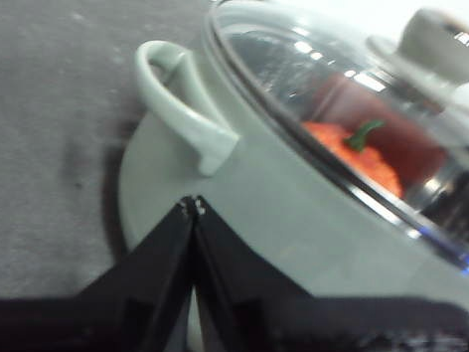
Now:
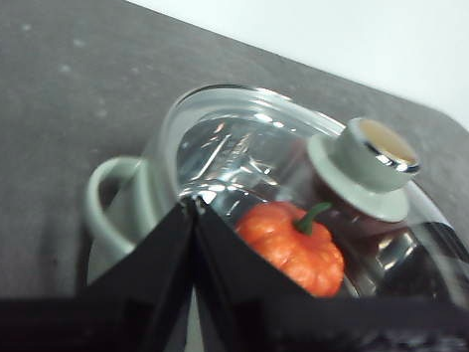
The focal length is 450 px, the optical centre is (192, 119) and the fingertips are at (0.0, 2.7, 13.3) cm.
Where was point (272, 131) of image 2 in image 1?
[309, 63]
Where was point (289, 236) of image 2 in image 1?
[340, 150]
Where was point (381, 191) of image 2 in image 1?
[455, 81]
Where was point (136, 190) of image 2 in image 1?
[187, 79]
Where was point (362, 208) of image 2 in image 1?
[435, 99]
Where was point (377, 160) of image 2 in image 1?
[456, 40]
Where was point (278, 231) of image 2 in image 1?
[329, 144]
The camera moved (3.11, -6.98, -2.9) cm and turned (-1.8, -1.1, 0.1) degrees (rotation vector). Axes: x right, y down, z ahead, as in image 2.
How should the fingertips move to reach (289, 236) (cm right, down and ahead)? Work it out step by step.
Match in image 1: (340, 150)
Lens distortion: small
Without the rotation = (340, 150) rotated by (1.8, 1.1, -0.1) degrees = (349, 136)
Parallax in y = 136 - 236 = -100 px
Pixels from centre = 136 - 119 = 17 px
Depth = (focal length * move down - pixels from centre * move ahead) / parallax = (450 * (-6.98) - 17 * (-2.9)) / (-100) = (-3141 - (-49.3)) / (-100) = -3091.7 / (-100) = 30.9 cm
Right of the camera = (x - centre x) * depth / focal length = (289 - 192) * 30.9 / 450 = 6.7 cm
Down from the camera = (y - centre y) * depth / focal length = (236 - 119) * 30.9 / 450 = 8.0 cm
Offset = (right, down, depth) - fingertips = (6.7, 8.0, 30.9) - (0.0, 2.7, 13.3) = (6.7, 5.3, 17.6) cm
Would closing now pinch that exact spot? no
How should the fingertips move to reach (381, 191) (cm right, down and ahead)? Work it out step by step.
Match in image 1: (455, 81)
Lens distortion: small
Without the rotation = (455, 81) rotated by (1.8, 1.1, -0.1) degrees = (468, 66)
Parallax in y = 66 - 191 = -125 px
Pixels from centre = 66 - 119 = -53 px
Depth = (focal length * move down - pixels from centre * move ahead) / parallax = (450 * (-6.98) - (-53) * (-2.9)) / (-125) = (-3141 - 153.7) / (-125) = -3294.7 / (-125) = 26.4 cm
Right of the camera = (x - centre x) * depth / focal length = (381 - 192) * 26.4 / 450 = 11.1 cm
Down from the camera = (y - centre y) * depth / focal length = (191 - 119) * 26.4 / 450 = 4.2 cm
Offset = (right, down, depth) - fingertips = (11.1, 4.2, 26.4) - (0.0, 2.7, 13.3) = (11.1, 1.5, 13.1) cm
Would closing now pinch that exact spot? no
